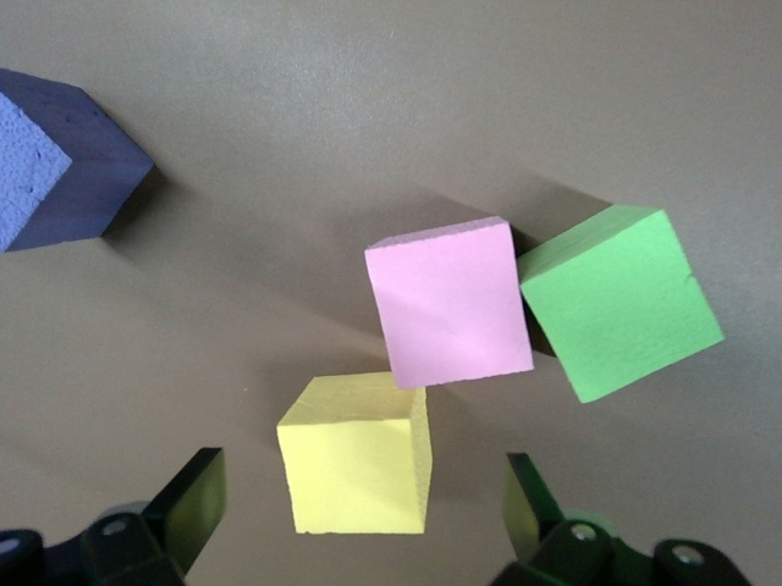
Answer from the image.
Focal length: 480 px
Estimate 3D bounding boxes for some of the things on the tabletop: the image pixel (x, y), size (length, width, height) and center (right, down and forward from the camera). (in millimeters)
- green cube: [616, 297]; [62, 60, 60]; [95, 0, 216] mm

